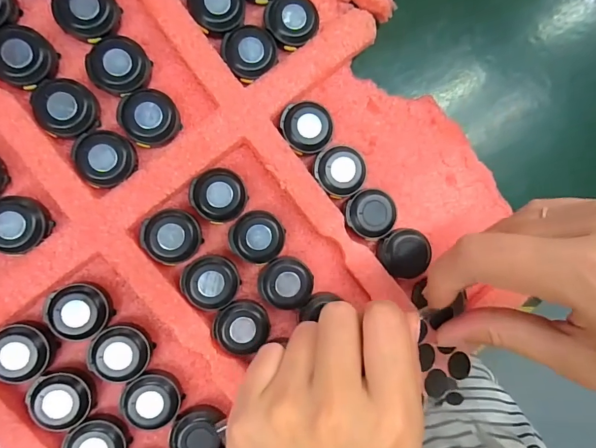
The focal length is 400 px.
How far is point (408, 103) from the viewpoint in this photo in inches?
9.69

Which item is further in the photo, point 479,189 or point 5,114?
point 479,189

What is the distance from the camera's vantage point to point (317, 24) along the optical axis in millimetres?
228

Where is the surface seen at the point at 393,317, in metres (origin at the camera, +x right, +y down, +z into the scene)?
(0.040, 0.039, 0.164)

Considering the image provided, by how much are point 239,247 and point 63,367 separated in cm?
11.3

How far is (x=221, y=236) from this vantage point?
22.8 centimetres

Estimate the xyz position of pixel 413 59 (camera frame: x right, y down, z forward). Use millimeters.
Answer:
(77, -108, 261)

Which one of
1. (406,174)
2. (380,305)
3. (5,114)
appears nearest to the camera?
(380,305)

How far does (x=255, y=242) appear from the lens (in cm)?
21.8

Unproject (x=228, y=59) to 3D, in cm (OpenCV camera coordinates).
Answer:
(-3.8, -9.0, 21.9)

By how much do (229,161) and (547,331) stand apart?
0.18 m

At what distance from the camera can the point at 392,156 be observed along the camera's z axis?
0.799ft

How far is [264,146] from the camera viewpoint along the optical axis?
0.22 m

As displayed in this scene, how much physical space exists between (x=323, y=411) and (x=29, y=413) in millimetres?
159

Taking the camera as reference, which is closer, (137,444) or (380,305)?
(380,305)

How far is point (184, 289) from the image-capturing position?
21.5 centimetres

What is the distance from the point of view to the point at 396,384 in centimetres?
14.9

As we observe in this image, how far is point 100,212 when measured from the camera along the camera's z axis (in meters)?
0.21

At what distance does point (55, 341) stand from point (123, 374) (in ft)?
0.13

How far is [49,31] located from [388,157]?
200 mm

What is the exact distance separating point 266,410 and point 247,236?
93 millimetres

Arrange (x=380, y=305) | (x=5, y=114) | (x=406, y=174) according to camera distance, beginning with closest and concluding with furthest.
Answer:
(x=380, y=305) < (x=5, y=114) < (x=406, y=174)

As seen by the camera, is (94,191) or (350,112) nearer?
(94,191)
